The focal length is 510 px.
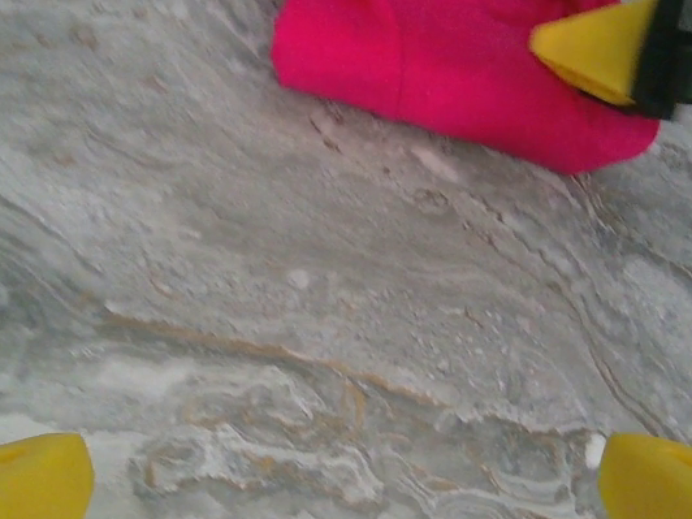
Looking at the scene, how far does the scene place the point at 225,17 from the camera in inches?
11.53

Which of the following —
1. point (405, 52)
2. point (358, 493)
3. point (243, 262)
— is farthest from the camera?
point (405, 52)

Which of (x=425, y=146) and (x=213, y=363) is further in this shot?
(x=425, y=146)

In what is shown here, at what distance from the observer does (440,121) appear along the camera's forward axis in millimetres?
285

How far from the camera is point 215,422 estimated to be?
8.14 inches

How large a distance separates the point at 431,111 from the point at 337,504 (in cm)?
20.1

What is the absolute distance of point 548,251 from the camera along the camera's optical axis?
0.989 feet

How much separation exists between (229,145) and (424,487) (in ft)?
0.619

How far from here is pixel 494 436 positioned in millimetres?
244

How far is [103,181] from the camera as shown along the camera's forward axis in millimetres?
232

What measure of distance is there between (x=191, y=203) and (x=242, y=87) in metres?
0.078

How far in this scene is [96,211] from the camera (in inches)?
8.87

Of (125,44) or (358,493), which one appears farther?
(125,44)

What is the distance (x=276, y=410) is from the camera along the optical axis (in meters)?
0.216

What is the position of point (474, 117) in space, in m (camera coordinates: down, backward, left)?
(-0.079, -0.286, -0.071)

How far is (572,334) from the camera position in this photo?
0.283m

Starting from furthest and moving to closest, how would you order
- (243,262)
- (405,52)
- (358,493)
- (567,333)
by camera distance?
(567,333), (405,52), (243,262), (358,493)

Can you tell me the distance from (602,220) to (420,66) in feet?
0.518

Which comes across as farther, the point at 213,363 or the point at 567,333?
the point at 567,333

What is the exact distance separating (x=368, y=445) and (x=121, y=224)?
14.8cm

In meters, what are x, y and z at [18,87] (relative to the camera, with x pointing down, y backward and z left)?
(-0.081, -0.236, 0.154)

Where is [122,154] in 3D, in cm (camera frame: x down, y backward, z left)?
(-5.0, -24.0, 10.6)
